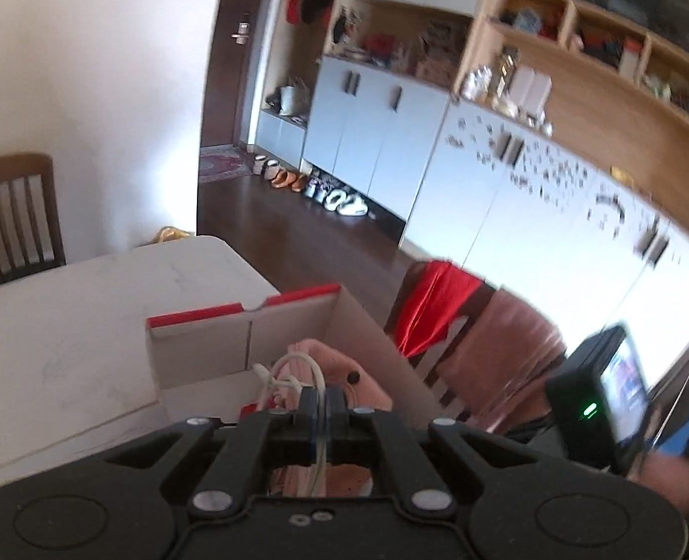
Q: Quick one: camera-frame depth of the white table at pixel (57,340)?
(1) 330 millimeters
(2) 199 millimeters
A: (1) 330 millimeters
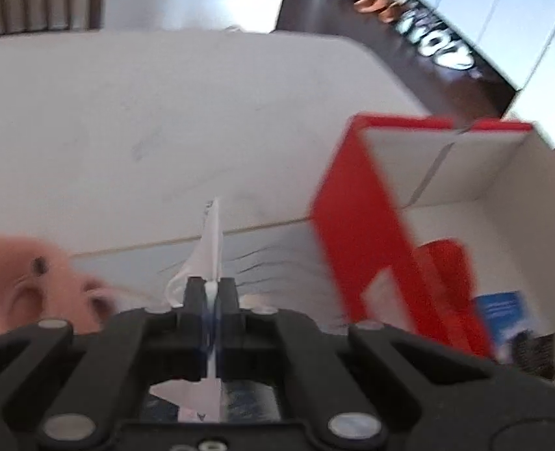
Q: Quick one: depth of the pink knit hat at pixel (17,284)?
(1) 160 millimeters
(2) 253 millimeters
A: (2) 253 millimeters
